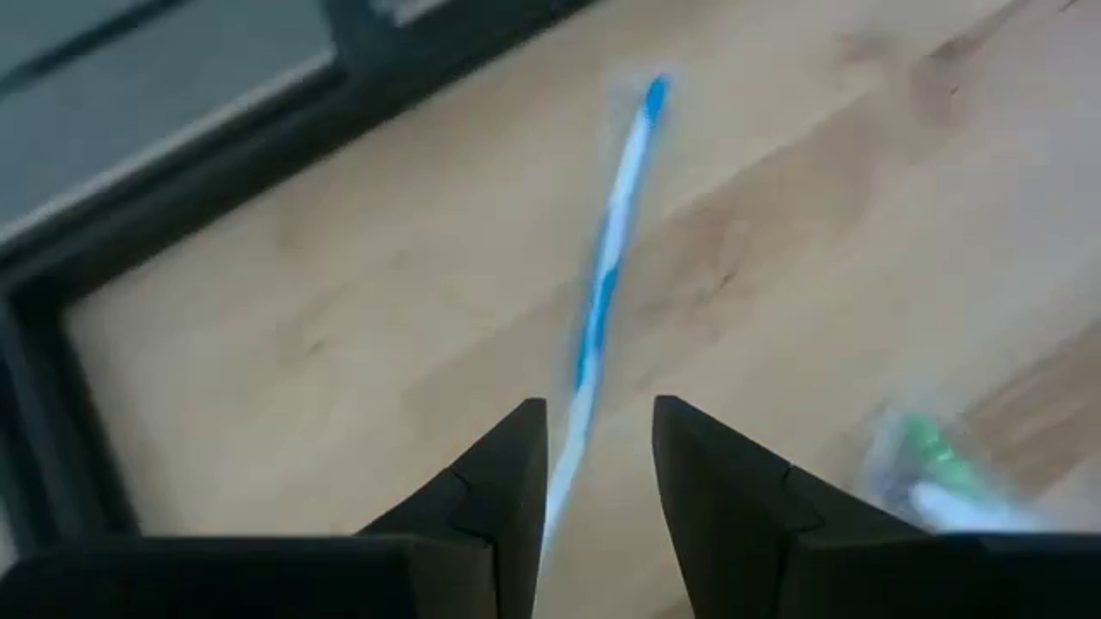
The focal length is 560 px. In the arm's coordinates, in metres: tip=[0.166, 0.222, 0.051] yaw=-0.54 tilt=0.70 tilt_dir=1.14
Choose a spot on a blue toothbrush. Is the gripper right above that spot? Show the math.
Blue toothbrush: pixel (602, 293)
Going straight down, the gripper lands at: (608, 449)
Offset right in the image ~ 0.000 m
Offset up in the image ~ 0.051 m
Image right, in the arm's axes = (cos(yaw), sin(yaw)) = (cos(-0.54), sin(-0.54)) = (0.858, -0.514)
Image up, in the arm's axes = (-sin(yaw), cos(yaw)) = (0.514, 0.858)
Move = offset right * image right + offset up * image up = 0.000 * (0.858, -0.514) + 0.051 * (0.514, 0.858) = (0.026, 0.044) m
Target = tip + move = (0.166, 0.222) + (0.026, 0.044) = (0.192, 0.266) m
Distance to move = sqrt(0.026**2 + 0.044**2) = 0.051 m
Lined up (within 0.02 m)? 0.051 >= 0.02, so no
